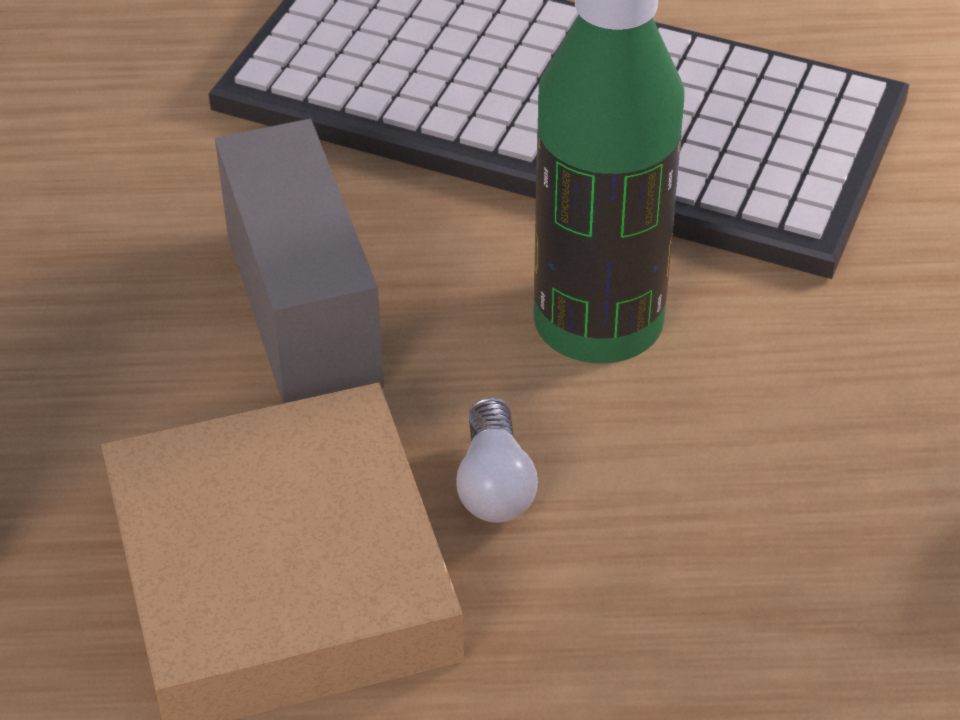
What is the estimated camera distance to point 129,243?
86.2cm

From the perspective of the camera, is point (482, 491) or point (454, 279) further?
point (454, 279)

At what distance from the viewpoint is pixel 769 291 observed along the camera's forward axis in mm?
839

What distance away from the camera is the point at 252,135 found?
82.3 centimetres

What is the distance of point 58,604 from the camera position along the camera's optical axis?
728mm

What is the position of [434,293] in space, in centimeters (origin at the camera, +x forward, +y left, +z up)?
(83.9, 2.0, 2.9)

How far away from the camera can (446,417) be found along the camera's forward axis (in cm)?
79.1

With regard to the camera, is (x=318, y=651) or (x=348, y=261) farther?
(x=348, y=261)

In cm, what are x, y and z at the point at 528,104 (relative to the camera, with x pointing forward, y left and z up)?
(90.0, -2.2, 11.7)

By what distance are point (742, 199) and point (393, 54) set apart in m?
0.19

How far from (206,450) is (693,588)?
19.0cm

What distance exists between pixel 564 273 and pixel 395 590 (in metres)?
0.16

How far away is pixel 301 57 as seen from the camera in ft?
3.03

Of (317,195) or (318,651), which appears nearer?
(318,651)

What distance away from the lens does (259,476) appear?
0.73m

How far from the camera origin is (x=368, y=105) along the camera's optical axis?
0.90m

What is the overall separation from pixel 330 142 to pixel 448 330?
0.432 ft
